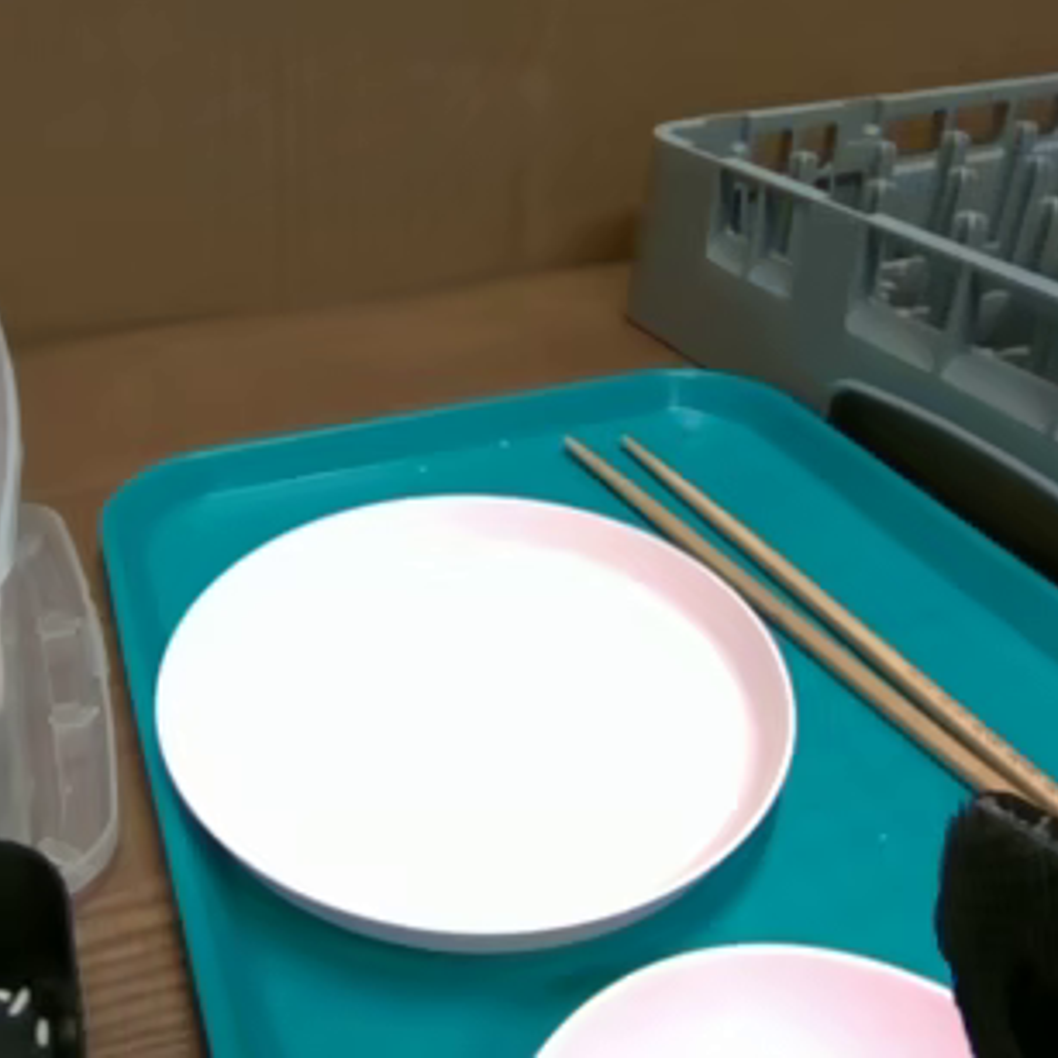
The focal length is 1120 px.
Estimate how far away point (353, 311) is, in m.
0.63
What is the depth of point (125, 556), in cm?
40.9
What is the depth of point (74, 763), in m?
0.33
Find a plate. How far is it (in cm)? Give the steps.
Pixel: (480, 708)
Edges: (156, 723), (794, 723)
Apparent span = 794 - 156 = 638 px
Actual span: about 18.3 cm
Distance = focal length * actual span / apparent span = 1120 * 18.3 / 638 = 32.1 cm
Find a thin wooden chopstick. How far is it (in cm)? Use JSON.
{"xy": [863, 639], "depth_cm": 37.0}
